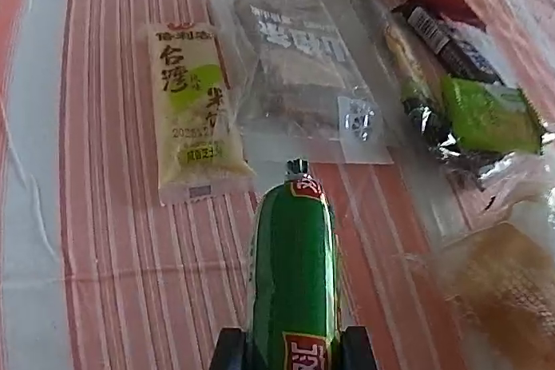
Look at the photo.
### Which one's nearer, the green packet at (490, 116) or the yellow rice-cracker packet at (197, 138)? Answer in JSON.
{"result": "yellow rice-cracker packet"}

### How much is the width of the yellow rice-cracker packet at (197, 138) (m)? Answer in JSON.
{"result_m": 0.035}

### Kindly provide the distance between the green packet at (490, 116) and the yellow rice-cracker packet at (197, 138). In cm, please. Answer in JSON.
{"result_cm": 16.0}

